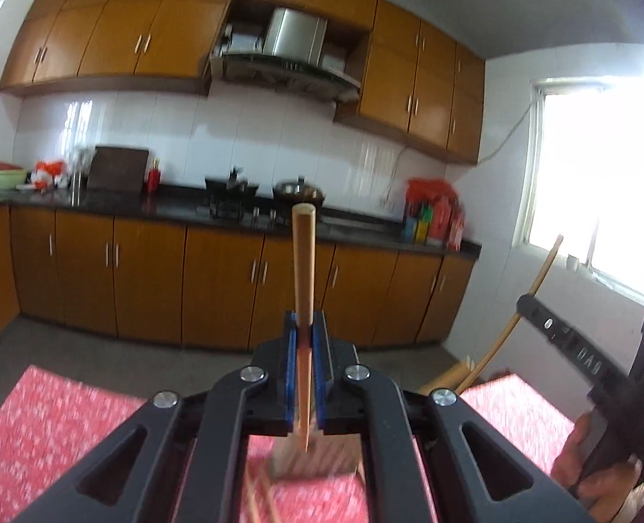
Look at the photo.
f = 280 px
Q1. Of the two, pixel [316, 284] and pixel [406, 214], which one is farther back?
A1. pixel [406, 214]

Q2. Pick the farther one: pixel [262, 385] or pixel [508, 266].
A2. pixel [508, 266]

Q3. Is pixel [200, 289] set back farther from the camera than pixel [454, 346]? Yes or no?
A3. No

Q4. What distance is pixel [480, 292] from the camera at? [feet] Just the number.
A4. 6.1

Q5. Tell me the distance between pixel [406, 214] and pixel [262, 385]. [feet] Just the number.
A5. 7.4

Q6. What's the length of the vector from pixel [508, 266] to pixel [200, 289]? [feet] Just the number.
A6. 6.4

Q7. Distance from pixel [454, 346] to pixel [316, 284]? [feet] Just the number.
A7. 4.4

